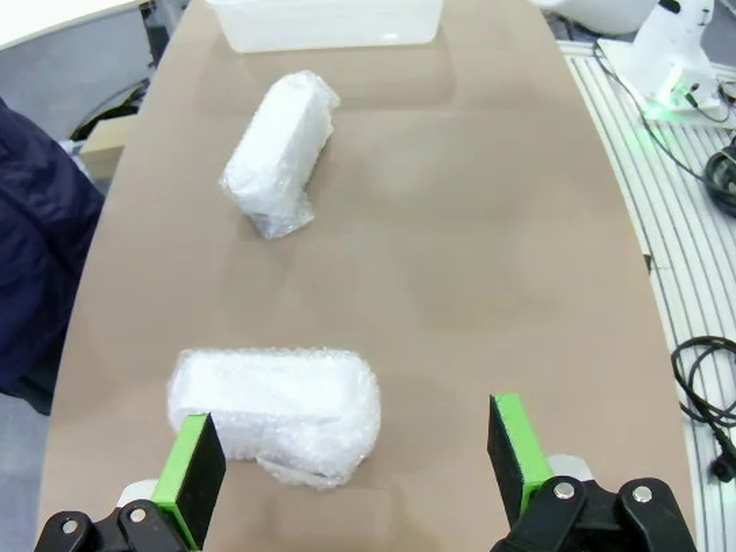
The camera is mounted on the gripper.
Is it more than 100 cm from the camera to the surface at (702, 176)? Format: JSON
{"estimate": false}

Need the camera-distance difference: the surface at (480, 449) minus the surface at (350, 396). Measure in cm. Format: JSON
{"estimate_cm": 5.9}

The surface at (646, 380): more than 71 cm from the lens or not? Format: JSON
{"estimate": false}

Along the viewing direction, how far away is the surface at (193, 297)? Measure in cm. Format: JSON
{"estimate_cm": 45.9}

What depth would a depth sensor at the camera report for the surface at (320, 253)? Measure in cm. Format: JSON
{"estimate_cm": 48.0}

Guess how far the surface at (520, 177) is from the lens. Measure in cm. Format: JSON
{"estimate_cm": 52.5}

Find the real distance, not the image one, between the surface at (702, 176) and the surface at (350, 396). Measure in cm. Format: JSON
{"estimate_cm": 74.5}

